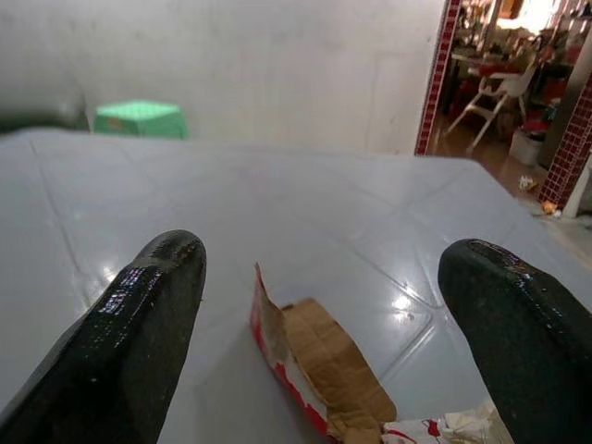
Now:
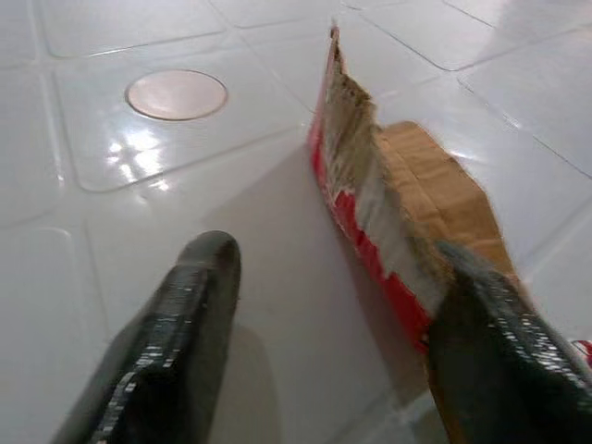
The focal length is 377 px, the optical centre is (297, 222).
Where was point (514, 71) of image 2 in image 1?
[380, 244]
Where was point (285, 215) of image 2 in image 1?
[234, 374]
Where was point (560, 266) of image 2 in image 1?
[390, 382]
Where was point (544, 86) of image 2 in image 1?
[398, 253]
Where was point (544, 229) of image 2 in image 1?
[385, 359]
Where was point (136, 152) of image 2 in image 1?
hidden
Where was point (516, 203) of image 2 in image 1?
[370, 344]
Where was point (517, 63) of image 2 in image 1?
[383, 237]
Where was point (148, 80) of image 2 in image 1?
hidden
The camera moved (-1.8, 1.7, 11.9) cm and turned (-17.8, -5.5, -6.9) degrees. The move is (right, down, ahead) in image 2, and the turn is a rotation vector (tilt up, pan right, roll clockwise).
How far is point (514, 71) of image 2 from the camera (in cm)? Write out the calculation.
In image 1: (380, 244)
Lens distortion: small
With the camera's turn undone = (380, 244) rotated by (17.8, 5.5, 6.9) degrees = (426, 137)
Parallax in x = 426 − 514 = -88 px
Pixels from centre = 426 − 297 = 129 px
Depth = (focal length × move right − pixels from centre × move ahead) ÷ parallax = (377 × (-1.8) − 129 × 11.9) ÷ (-88) = (-678.6 − 1535.1) ÷ (-88) = -2213.7 ÷ (-88) = 25.2 cm
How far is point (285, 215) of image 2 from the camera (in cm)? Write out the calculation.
In image 1: (234, 374)
Lens distortion: small
With the camera's turn undone = (234, 374) rotated by (17.8, 5.5, 6.9) degrees = (264, 243)
Parallax in y = 243 − 215 = 28 px
Pixels from centre = 243 − 222 = 21 px
Depth = (focal length × move down − pixels from centre × move ahead) ÷ parallax = (377 × 1.7 − 21 × 11.9) ÷ 28 = (640.9 − 249.9) ÷ 28 = 391 ÷ 28 = 14.0 cm
